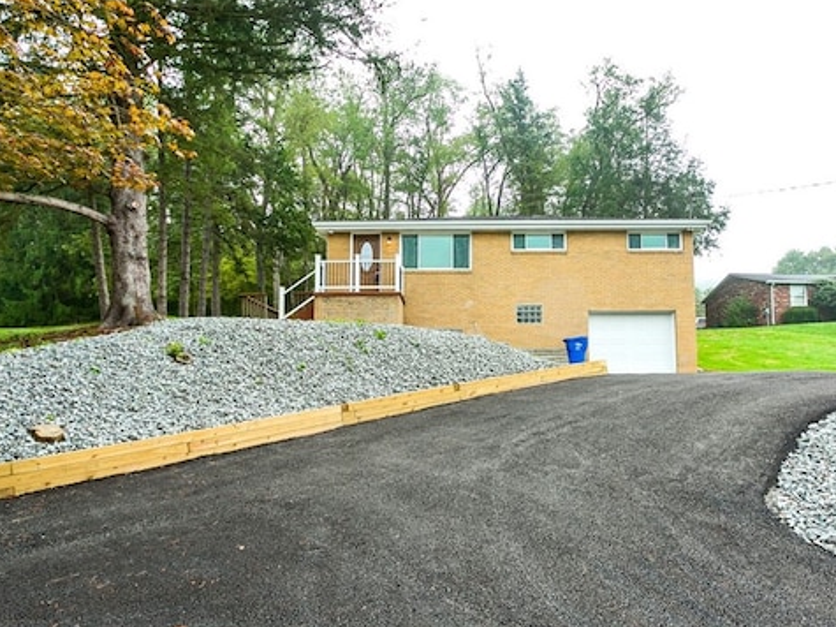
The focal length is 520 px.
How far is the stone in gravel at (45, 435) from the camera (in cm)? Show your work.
Edges: (29, 433), (65, 433)
Real span ≈ 32.9 cm
Span in pixels = 65 - 29 = 36 px
Distance = focal length × real span / span in pixels = 520 × 32.9 / 36 = 475.2 cm
